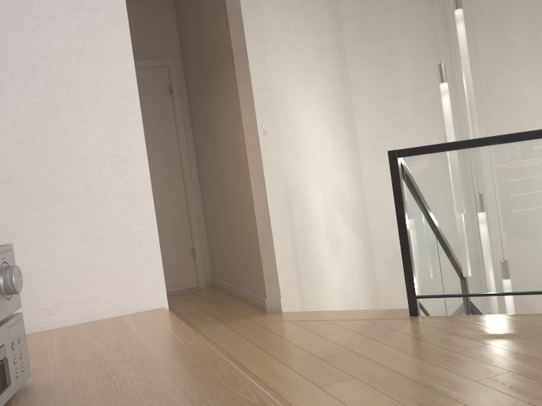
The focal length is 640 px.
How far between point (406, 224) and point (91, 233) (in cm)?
293

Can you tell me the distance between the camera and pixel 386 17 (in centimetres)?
655

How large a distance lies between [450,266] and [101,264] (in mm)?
2969

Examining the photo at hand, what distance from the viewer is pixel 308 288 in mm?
4890

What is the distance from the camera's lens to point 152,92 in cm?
573

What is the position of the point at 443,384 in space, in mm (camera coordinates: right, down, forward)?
(715, 751, 2701)

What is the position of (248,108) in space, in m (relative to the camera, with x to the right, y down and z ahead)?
(-0.16, -0.66, 4.40)

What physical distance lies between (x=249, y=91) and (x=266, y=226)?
0.94 metres

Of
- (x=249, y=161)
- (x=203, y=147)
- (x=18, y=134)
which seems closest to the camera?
(x=18, y=134)

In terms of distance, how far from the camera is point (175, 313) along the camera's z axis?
4.89 meters

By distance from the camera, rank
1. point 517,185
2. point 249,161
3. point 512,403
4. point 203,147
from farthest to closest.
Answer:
point 203,147 > point 249,161 > point 517,185 > point 512,403

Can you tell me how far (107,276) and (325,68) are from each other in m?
4.91

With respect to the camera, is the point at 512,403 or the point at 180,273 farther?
the point at 180,273

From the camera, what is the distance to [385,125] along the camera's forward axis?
6.54m

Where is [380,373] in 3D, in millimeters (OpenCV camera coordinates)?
(494, 770, 2922)

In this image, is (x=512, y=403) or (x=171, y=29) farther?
(x=171, y=29)

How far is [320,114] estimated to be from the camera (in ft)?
18.2

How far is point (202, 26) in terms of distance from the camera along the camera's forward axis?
5041 mm

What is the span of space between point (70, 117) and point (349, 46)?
559 centimetres

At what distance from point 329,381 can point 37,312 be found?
2029mm

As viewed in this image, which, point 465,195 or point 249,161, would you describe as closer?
point 465,195

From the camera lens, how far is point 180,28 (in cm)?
571

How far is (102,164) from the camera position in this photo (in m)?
1.14
